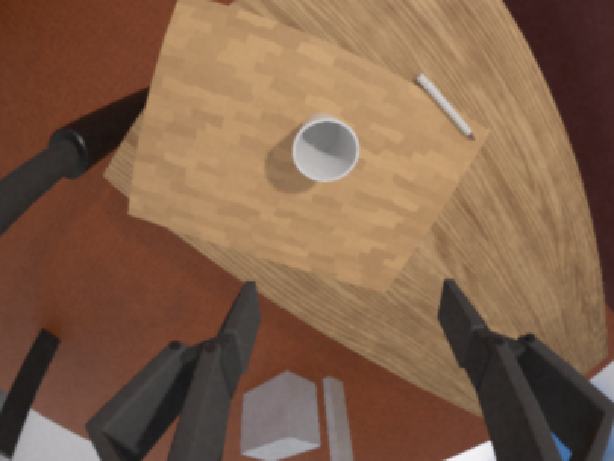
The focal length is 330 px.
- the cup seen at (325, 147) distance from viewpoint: 45.8 centimeters
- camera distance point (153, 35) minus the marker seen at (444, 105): 43.8 centimeters
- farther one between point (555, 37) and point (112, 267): point (112, 267)
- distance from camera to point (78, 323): 158.4 centimeters
